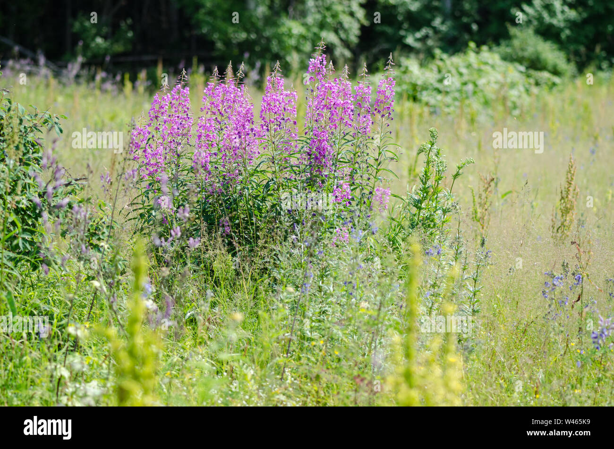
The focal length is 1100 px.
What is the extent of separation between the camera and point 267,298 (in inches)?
271

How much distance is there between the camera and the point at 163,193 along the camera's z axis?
7094 mm

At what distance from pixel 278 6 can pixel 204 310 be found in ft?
80.8

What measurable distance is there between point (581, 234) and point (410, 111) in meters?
9.07

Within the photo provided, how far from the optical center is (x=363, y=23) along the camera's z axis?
1339 inches

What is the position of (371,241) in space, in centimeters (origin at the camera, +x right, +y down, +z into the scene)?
(45, 11, 755)

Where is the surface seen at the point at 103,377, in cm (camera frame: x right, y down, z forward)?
(-98, 74, 528)

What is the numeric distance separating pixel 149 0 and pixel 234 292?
106ft

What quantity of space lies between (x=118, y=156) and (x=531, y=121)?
8761mm

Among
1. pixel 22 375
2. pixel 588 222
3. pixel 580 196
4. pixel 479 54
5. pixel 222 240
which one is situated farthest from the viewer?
pixel 479 54

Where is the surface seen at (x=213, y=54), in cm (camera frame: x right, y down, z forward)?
(-251, -456, 2945)

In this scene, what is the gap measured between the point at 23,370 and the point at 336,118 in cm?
313

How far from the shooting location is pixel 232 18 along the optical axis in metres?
30.0

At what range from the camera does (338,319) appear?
605 cm

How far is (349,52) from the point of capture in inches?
1344

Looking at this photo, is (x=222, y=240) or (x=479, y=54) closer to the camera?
(x=222, y=240)

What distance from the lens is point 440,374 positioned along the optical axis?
17.3ft

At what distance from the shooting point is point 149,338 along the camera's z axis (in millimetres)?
4699

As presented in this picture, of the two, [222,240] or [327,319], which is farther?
[222,240]

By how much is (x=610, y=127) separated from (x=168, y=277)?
13.4 metres

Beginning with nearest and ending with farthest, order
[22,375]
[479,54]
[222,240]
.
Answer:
[22,375] < [222,240] < [479,54]

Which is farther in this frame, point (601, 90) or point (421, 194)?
point (601, 90)

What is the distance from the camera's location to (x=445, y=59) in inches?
902
